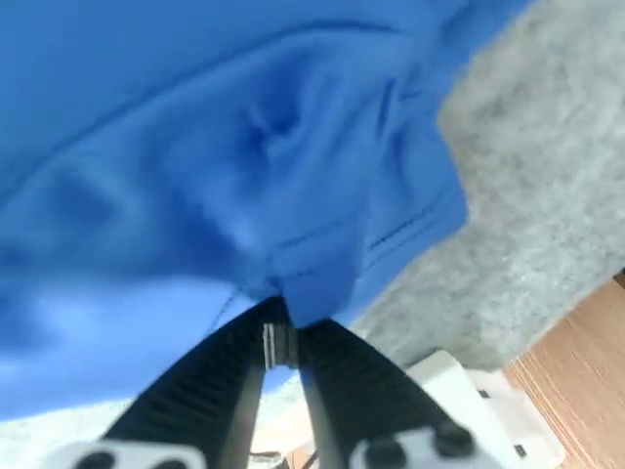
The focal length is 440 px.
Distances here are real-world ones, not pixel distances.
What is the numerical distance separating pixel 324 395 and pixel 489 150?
0.08 meters

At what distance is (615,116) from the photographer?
0.413ft

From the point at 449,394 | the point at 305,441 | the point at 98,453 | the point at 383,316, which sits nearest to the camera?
the point at 98,453

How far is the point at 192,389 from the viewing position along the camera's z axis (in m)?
0.09

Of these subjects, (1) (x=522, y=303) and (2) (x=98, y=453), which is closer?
(2) (x=98, y=453)

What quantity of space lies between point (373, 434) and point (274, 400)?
13.0 cm

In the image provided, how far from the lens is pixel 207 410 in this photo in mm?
88

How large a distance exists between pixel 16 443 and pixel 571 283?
8.91 inches

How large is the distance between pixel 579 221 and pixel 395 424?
0.12m

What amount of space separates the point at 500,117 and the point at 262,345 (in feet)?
0.28

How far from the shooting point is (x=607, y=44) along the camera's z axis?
104mm

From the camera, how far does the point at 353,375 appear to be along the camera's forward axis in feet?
0.32

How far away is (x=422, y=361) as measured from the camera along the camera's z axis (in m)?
0.20

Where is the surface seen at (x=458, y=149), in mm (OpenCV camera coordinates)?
(38, -22, 113)

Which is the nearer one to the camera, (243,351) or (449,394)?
(243,351)

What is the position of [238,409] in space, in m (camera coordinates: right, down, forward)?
(-0.015, 0.035, 0.090)

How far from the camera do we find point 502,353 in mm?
214

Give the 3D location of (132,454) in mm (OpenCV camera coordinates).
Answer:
(-29, 36, 72)

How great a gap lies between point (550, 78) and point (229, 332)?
0.10 meters

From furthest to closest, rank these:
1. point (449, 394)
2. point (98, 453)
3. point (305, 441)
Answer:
point (305, 441)
point (449, 394)
point (98, 453)

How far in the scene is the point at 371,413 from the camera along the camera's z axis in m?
0.09

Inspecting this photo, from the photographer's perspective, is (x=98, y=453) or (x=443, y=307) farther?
(x=443, y=307)

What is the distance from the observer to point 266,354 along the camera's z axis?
0.389 ft
